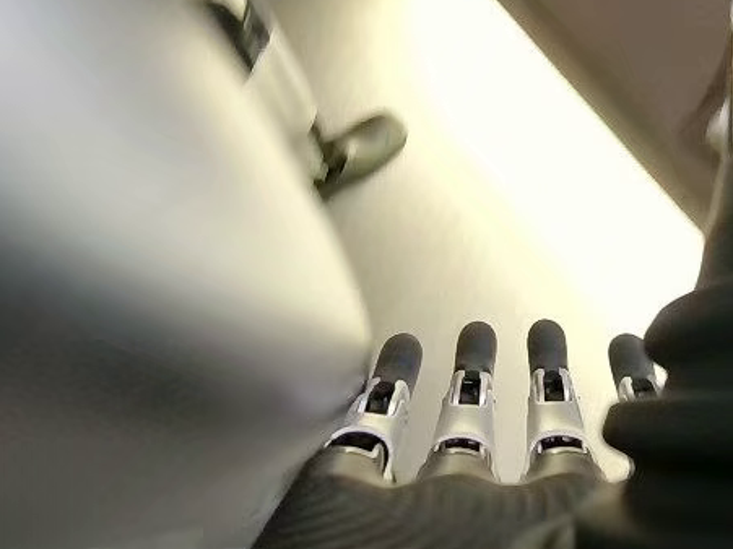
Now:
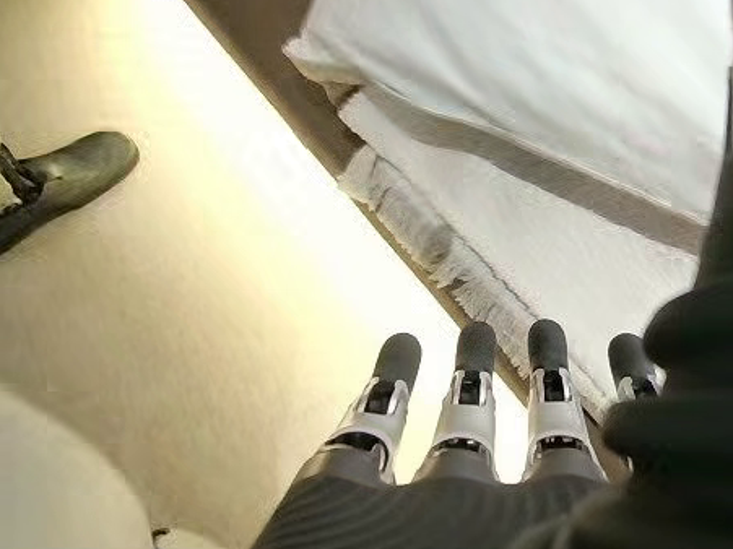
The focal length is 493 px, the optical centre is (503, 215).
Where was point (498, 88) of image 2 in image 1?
out of view
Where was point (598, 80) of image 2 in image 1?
out of view
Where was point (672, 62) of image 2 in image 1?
out of view
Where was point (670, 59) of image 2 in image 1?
out of view
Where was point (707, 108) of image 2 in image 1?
out of view
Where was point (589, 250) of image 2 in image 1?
out of view
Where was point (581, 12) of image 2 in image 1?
out of view
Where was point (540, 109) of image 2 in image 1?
out of view
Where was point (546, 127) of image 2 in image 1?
out of view
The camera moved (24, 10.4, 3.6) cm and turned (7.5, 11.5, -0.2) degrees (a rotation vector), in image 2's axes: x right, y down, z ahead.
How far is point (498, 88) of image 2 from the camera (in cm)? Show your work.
Same point in image 1: out of view, so can't triangulate
Depth by eye ≈ 28.3 cm
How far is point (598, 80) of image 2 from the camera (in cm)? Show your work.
Same point in image 1: out of view, so can't triangulate
Depth by eye ≈ 25.5 cm
